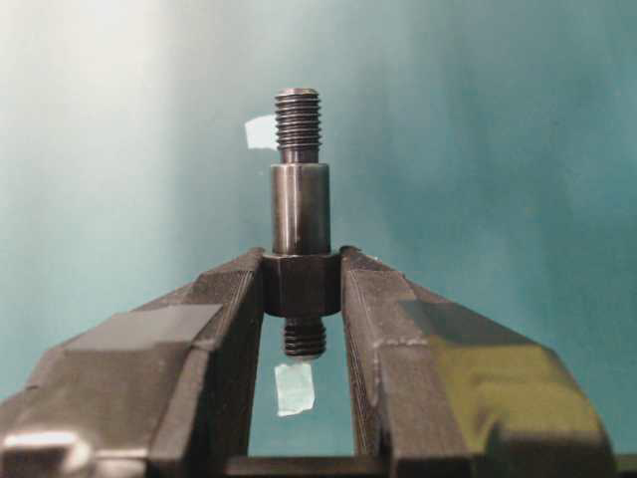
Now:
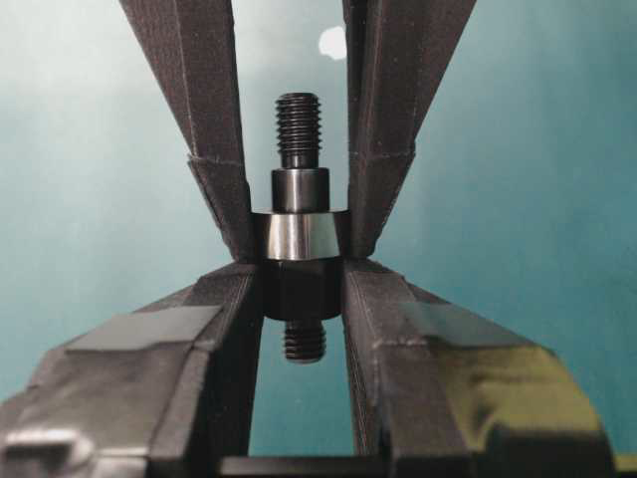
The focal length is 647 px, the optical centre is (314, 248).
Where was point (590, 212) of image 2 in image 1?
[518, 88]
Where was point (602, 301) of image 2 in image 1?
[530, 180]
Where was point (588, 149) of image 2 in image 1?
[515, 21]
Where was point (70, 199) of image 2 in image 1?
out of view
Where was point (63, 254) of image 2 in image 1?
out of view
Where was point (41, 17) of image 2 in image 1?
out of view
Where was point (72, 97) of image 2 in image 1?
out of view
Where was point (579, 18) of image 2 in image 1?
out of view
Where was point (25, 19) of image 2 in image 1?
out of view
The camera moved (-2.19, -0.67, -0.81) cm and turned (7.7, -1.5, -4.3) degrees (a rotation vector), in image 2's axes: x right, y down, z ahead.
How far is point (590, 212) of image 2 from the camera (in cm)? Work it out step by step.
Same point in image 1: (518, 88)
Lens distortion: small
Without the rotation = (518, 88) rotated by (-7.7, 1.5, 4.3) degrees = (540, 193)
Parallax in x = 540 − 590 = -50 px
Pixels from centre = 540 − 314 = 226 px
Depth = (focal length × move right − pixels from centre × move ahead) / parallax = (647 × (-2.19) − 226 × (-0.81)) / (-50) = (-1416.93 − (-183.06)) / (-50) = -1233.87 / (-50) = 24.7 cm
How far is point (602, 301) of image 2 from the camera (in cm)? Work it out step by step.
Same point in image 1: (530, 180)
Lens distortion: small
Without the rotation = (530, 180) rotated by (-7.7, 1.5, 4.3) degrees = (549, 284)
Parallax in x = 549 − 602 = -53 px
Pixels from centre = 549 − 314 = 235 px
Depth = (focal length × move right − pixels from centre × move ahead) / parallax = (647 × (-2.19) − 235 × (-0.81)) / (-53) = (-1416.93 − (-190.35)) / (-53) = -1226.58 / (-53) = 23.1 cm
